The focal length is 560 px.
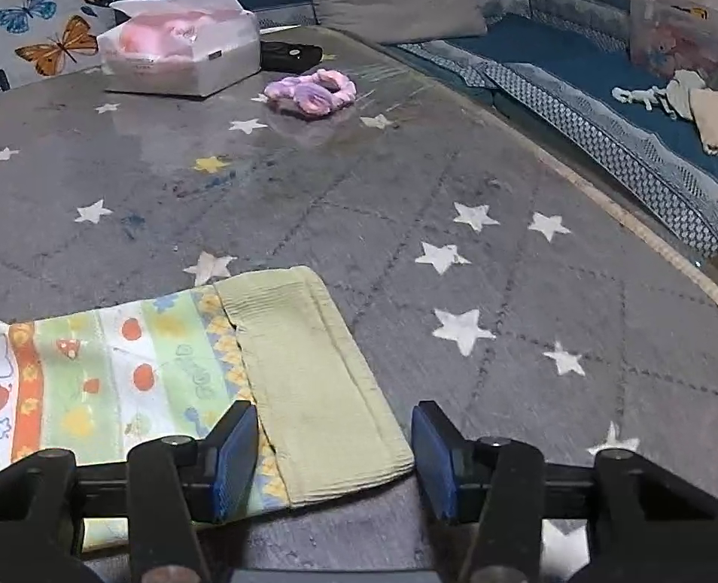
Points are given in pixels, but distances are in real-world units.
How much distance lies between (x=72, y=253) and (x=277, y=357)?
135 mm

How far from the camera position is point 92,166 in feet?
1.050

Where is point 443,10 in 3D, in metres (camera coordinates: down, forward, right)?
(-0.956, 1.728, 0.298)

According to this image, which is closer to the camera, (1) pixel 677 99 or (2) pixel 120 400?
(2) pixel 120 400

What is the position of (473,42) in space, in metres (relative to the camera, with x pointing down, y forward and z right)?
(-0.818, 1.691, 0.383)

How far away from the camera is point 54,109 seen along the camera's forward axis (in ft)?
1.370

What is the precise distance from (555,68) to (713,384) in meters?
1.491

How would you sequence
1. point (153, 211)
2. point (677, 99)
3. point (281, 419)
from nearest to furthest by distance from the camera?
point (281, 419)
point (153, 211)
point (677, 99)

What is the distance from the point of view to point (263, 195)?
28.2cm

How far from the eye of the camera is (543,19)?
1.869 m

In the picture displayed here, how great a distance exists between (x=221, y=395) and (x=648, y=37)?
5.717 feet

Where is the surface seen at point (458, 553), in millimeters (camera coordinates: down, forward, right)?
(70, 137, 27)

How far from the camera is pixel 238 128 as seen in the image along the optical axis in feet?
1.172

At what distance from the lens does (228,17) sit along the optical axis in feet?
1.325

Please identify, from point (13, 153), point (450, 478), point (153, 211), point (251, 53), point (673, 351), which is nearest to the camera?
point (450, 478)

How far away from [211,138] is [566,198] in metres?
0.220

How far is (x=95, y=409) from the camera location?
165mm

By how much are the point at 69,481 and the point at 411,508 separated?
99 millimetres

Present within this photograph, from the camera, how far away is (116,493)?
0.278 ft

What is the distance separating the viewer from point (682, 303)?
21.4cm

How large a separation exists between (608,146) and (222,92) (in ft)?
3.255

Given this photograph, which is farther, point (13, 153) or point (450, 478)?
point (13, 153)

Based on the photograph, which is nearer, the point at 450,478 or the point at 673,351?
the point at 450,478
